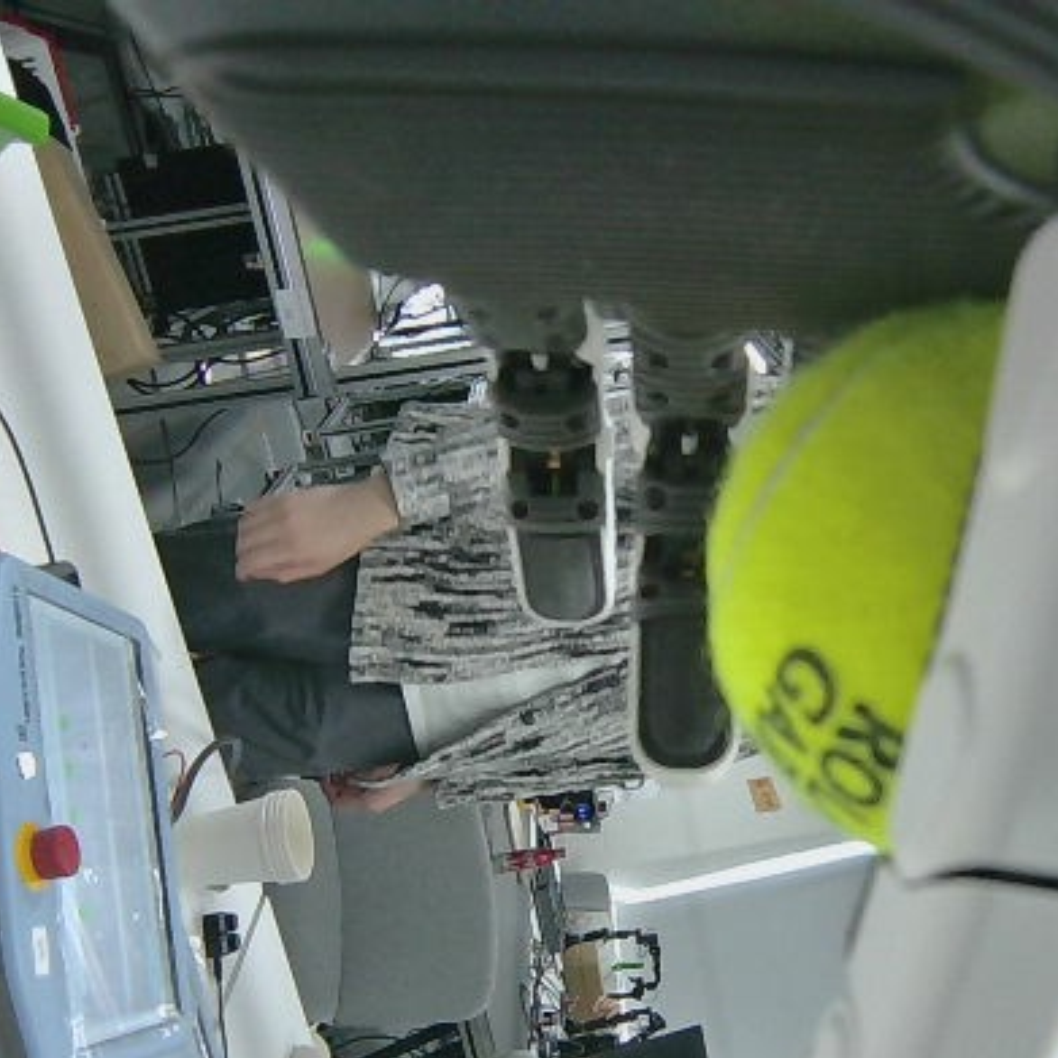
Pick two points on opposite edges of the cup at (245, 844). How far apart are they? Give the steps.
Actual size ≈ 6.8 cm
Endpoints: (235, 804), (254, 880)
Size in the image = √((254 − 235)² + (880 − 804)²) = 78 px
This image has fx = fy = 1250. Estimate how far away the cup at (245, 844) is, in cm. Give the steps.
Distance from the camera = focal length × actual size / size in the image = 1250 × 6.8 / 78 = 109.0 cm
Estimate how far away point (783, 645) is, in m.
0.101
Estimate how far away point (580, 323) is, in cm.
15.8
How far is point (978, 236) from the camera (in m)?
0.088
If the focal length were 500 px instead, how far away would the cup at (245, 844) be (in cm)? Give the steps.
Distance from the camera = focal length × actual size / size in the image = 500 × 6.8 / 78 = 43.6 cm
